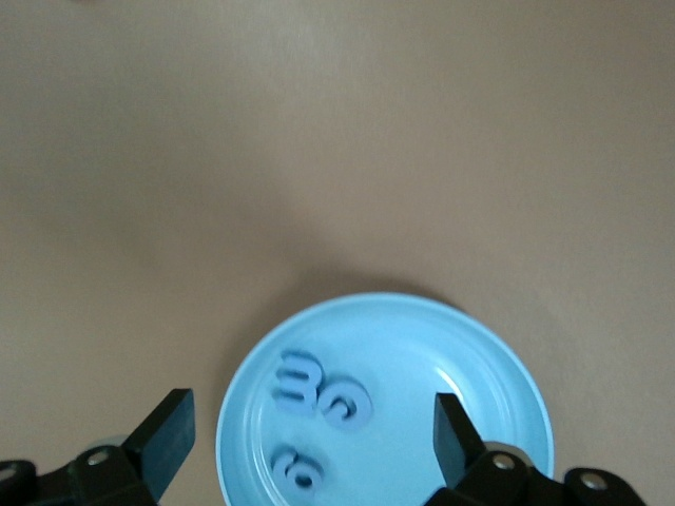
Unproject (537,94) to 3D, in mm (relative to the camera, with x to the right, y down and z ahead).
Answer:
(116, -96, 238)

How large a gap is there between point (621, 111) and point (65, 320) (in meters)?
0.37

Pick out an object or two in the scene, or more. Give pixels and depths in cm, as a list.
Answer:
- blue plate (506, 369): 23.4 cm

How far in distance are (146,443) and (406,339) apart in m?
0.16

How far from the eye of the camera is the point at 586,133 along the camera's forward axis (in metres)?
0.24

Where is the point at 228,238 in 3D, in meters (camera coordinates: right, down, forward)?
(-0.070, -0.012, 0.256)

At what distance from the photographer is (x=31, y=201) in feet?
0.86

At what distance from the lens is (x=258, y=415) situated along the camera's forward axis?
0.26m

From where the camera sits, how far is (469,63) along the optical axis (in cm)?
23.9

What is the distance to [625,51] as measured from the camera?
23.4 centimetres

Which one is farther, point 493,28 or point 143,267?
point 143,267

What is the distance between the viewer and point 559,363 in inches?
9.95

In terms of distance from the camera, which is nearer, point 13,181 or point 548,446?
point 548,446

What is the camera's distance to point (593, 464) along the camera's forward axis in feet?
0.85

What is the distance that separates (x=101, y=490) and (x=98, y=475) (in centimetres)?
1.0

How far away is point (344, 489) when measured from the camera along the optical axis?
26.3 cm

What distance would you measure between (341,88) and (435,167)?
7.4 centimetres
